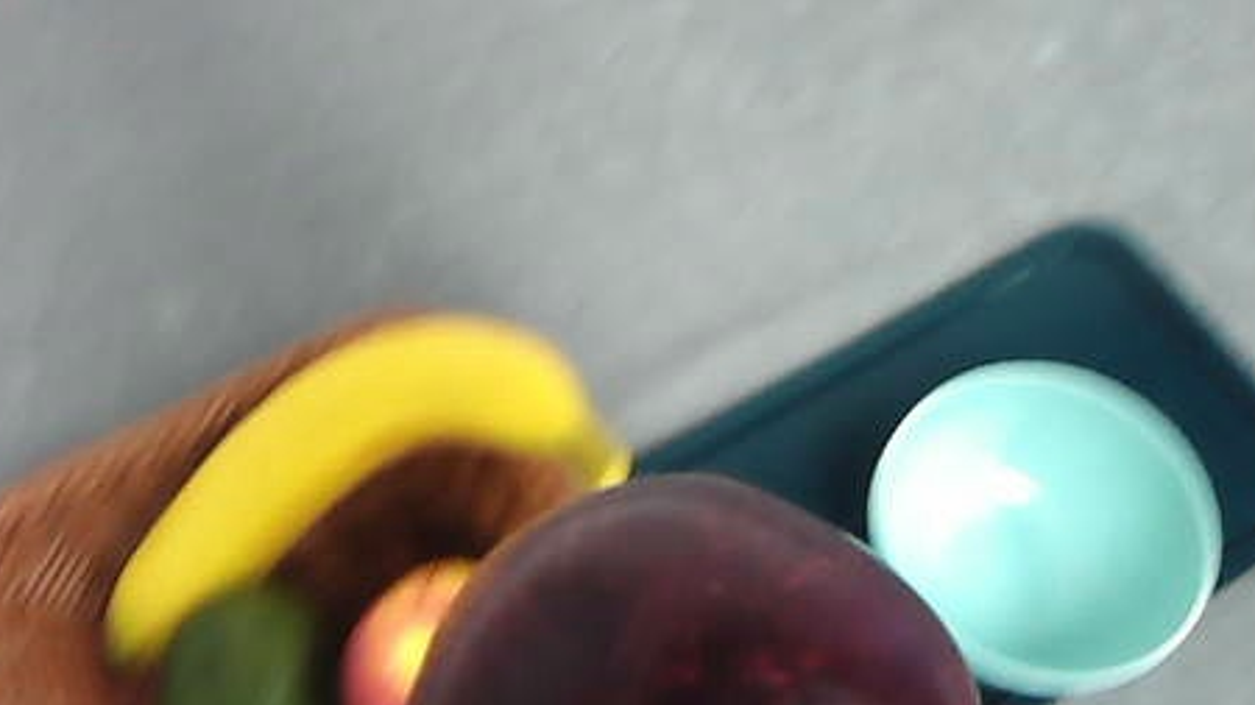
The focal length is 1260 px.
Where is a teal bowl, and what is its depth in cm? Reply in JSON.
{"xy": [1041, 500], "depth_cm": 50.0}
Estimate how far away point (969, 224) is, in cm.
56.6
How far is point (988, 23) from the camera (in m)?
0.612
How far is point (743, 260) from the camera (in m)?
0.551
